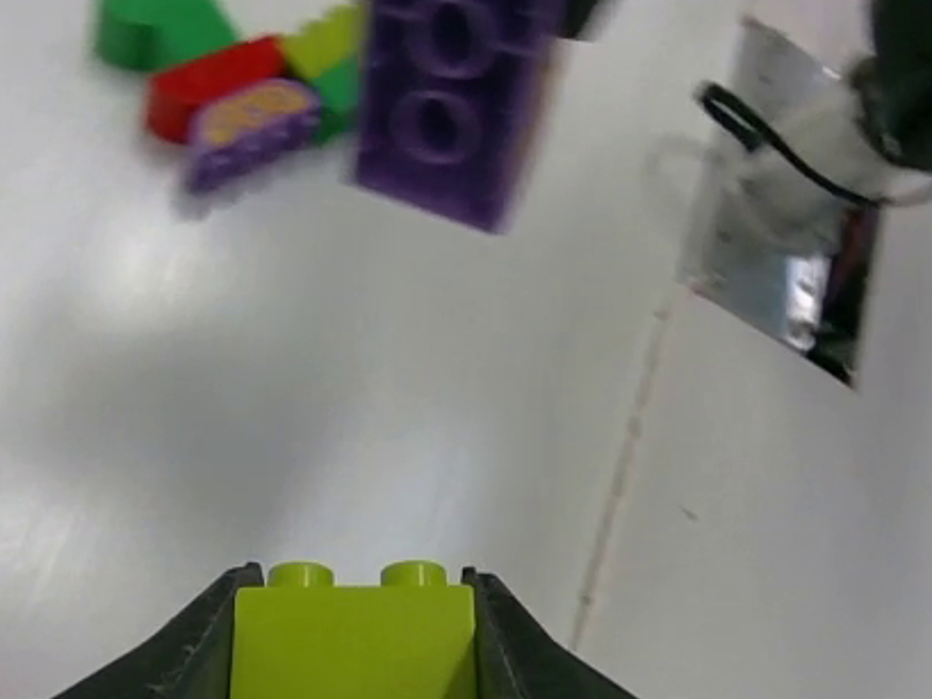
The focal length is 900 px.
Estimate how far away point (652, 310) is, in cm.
47.6
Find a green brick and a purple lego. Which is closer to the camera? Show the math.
Green brick: at (162, 21), depth ≈ 36.9 cm
Purple lego: at (468, 1), depth ≈ 13.7 cm
Compare the depths: 13.7 < 36.9
Closer to the camera: purple lego
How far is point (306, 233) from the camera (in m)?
0.407
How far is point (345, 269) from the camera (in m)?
0.411
